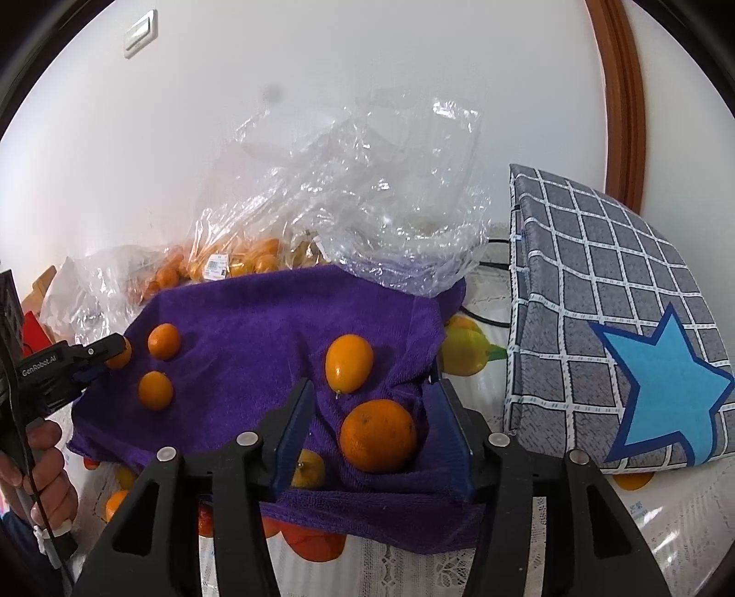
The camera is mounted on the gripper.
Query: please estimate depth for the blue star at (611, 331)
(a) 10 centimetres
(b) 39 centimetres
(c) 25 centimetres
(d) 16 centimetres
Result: d
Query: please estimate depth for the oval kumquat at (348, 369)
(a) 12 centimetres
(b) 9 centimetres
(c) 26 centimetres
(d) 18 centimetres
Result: d
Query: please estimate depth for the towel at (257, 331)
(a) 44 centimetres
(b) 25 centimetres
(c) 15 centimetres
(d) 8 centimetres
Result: b
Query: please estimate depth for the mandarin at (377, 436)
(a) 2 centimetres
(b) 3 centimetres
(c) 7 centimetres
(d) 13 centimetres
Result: d
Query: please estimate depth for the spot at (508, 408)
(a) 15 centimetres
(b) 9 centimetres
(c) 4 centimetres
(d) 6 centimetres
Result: a
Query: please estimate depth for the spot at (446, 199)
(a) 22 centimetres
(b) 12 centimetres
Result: a
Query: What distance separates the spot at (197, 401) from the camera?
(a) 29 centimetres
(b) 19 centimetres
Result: b
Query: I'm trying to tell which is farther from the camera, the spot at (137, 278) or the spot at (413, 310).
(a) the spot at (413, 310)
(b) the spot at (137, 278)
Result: b
